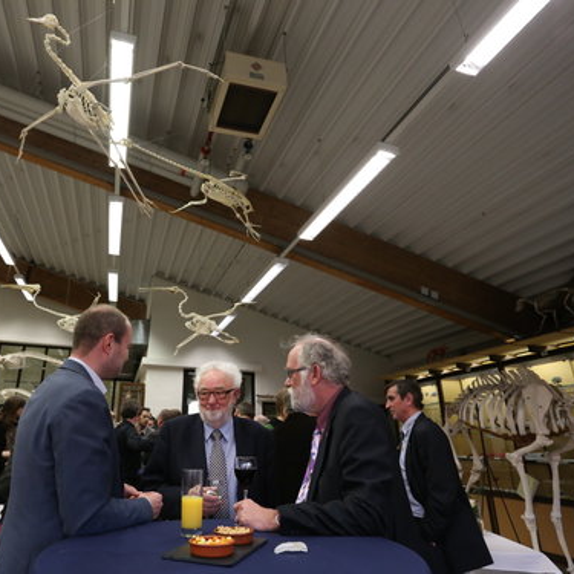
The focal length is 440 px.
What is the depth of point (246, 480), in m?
1.565
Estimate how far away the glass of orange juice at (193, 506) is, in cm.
130.6
